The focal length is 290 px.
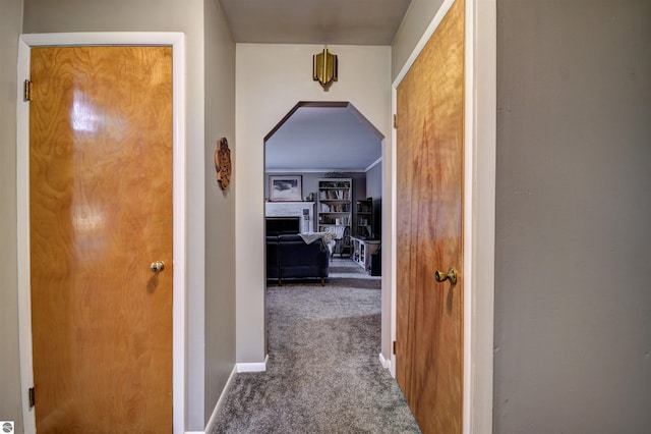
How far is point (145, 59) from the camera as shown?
1407 millimetres

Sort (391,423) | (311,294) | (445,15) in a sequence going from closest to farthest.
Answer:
1. (445,15)
2. (391,423)
3. (311,294)

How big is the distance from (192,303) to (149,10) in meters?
1.45

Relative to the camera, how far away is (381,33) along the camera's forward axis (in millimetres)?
1966

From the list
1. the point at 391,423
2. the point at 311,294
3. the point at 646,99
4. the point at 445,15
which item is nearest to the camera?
the point at 646,99

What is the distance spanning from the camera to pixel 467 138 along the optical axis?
3.42 feet

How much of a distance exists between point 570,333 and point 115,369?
1899 millimetres

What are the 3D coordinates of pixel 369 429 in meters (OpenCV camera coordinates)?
(0.24, 1.14, 1.57)

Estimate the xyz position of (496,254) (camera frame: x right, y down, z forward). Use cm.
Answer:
(55, 12, 94)

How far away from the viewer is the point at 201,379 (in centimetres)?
145

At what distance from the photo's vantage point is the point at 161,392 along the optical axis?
141cm

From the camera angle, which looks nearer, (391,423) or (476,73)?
(476,73)

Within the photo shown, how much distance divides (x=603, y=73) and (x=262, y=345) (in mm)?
2287

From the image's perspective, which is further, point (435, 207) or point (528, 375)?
point (435, 207)

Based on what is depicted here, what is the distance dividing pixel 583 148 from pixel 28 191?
230 centimetres

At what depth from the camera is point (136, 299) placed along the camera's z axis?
4.61 feet

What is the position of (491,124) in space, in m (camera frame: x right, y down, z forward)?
(0.53, -0.30, 0.94)

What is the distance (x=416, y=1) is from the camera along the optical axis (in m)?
1.61

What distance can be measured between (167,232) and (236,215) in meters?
0.71

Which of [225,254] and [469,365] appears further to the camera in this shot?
[225,254]

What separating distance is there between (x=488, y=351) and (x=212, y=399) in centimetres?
142

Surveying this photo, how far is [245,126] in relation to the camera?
6.94ft

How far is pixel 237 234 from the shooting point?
211cm
